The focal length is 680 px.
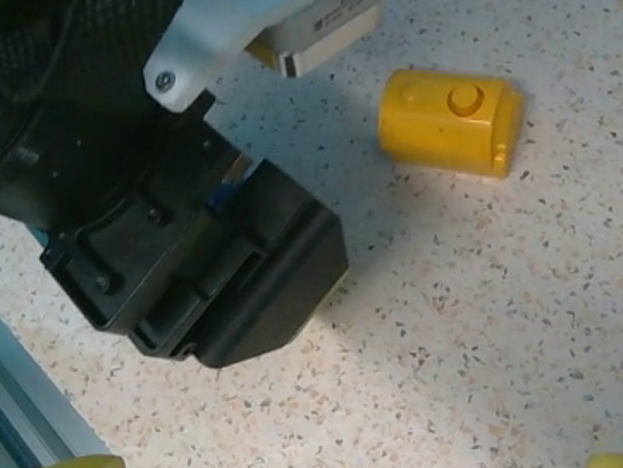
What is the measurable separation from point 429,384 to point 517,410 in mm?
31

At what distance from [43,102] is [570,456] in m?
0.186

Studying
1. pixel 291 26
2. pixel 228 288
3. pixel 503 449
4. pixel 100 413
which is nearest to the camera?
pixel 291 26

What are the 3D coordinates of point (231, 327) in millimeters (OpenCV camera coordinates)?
(-23, 27, 198)

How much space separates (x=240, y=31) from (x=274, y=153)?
0.488 ft

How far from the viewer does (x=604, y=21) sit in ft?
0.865

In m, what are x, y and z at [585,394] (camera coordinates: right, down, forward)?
(0.091, 0.053, 0.219)

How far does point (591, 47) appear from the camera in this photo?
0.262m

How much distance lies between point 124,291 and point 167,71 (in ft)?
0.190

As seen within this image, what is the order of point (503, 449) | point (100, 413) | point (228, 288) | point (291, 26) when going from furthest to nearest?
point (100, 413), point (503, 449), point (228, 288), point (291, 26)

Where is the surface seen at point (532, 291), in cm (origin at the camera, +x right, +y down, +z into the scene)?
(7.9, 2.1, 23.7)

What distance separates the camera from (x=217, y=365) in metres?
0.204

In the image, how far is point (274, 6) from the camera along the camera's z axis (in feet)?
0.507

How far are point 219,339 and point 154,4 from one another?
0.111 meters

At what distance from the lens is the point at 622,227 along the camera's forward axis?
23.3 centimetres

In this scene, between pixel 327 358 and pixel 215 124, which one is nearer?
pixel 327 358

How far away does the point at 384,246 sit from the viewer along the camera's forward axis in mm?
264

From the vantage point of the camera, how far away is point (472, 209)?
0.256 metres

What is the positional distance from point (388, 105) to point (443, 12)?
0.070 m

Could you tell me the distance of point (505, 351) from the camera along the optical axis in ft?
0.764

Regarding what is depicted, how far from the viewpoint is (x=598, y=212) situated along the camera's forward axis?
23.8 cm

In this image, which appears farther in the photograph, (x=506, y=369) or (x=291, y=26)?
(x=506, y=369)

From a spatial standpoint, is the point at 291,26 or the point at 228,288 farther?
the point at 228,288
